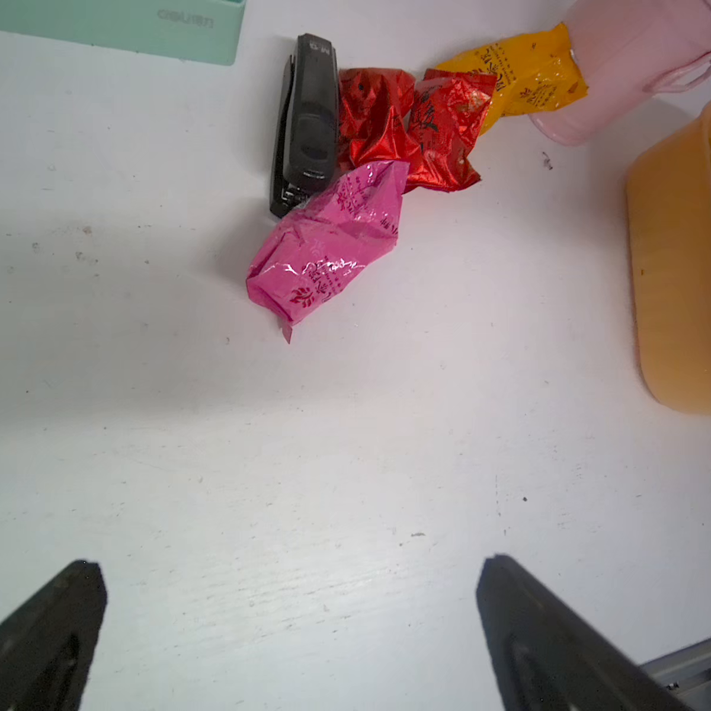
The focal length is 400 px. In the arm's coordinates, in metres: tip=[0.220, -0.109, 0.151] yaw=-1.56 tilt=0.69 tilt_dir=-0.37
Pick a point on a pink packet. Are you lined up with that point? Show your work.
Pink packet: pixel (334, 235)
Where the gripper would land if it went straight down: (223, 483)
Error right in the picture ~ 0.049 m
Error up in the picture ~ 0.126 m
Picture right, in the arm's axes = (cos(yaw), sin(yaw)) = (cos(-1.56), sin(-1.56)) = (0.011, -1.000)
Picture up, in the arm's axes = (-sin(yaw), cos(yaw)) = (1.000, 0.011)
Move = error right * picture right + error up * picture up = 0.049 * (0.011, -1.000) + 0.126 * (1.000, 0.011) = (0.127, -0.048) m
New position = tip + move = (0.220, -0.109) + (0.127, -0.048) = (0.347, -0.157) m
Distance to move = sqrt(0.127**2 + (-0.048)**2) = 0.136 m
Lined up (within 0.02 m)? 0.136 >= 0.02, so no
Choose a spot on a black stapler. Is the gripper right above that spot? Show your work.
Black stapler: pixel (307, 127)
Where the gripper would land if it went straight down: (223, 483)
Error right in the picture ~ 0.037 m
Error up in the picture ~ 0.191 m
Picture right, in the arm's axes = (cos(yaw), sin(yaw)) = (cos(-1.56), sin(-1.56)) = (0.011, -1.000)
Picture up, in the arm's axes = (-sin(yaw), cos(yaw)) = (1.000, 0.011)
Move = error right * picture right + error up * picture up = 0.037 * (0.011, -1.000) + 0.191 * (1.000, 0.011) = (0.191, -0.035) m
New position = tip + move = (0.220, -0.109) + (0.191, -0.035) = (0.411, -0.144) m
Distance to move = sqrt(0.191**2 + (-0.035)**2) = 0.194 m
Lined up (within 0.02 m)? 0.194 >= 0.02, so no
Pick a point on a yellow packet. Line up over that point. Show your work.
Yellow packet: pixel (532, 63)
Where the gripper would land if it went straight down: (223, 483)
Error right in the picture ~ 0.203 m
Error up in the picture ~ 0.268 m
Picture right, in the arm's axes = (cos(yaw), sin(yaw)) = (cos(-1.56), sin(-1.56)) = (0.011, -1.000)
Picture up, in the arm's axes = (-sin(yaw), cos(yaw)) = (1.000, 0.011)
Move = error right * picture right + error up * picture up = 0.203 * (0.011, -1.000) + 0.268 * (1.000, 0.011) = (0.270, -0.200) m
New position = tip + move = (0.220, -0.109) + (0.270, -0.200) = (0.490, -0.309) m
Distance to move = sqrt(0.270**2 + (-0.200)**2) = 0.336 m
Lined up to begin with (within 0.02 m)? 0.336 >= 0.02, so no
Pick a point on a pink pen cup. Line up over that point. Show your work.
Pink pen cup: pixel (650, 48)
Where the gripper would land if it went straight down: (223, 483)
Error right in the picture ~ 0.263 m
Error up in the picture ~ 0.262 m
Picture right, in the arm's axes = (cos(yaw), sin(yaw)) = (cos(-1.56), sin(-1.56)) = (0.011, -1.000)
Picture up, in the arm's axes = (-sin(yaw), cos(yaw)) = (1.000, 0.011)
Move = error right * picture right + error up * picture up = 0.263 * (0.011, -1.000) + 0.262 * (1.000, 0.011) = (0.265, -0.260) m
New position = tip + move = (0.220, -0.109) + (0.265, -0.260) = (0.485, -0.369) m
Distance to move = sqrt(0.265**2 + (-0.260)**2) = 0.371 m
Lined up to begin with (within 0.02 m)? 0.371 >= 0.02, so no
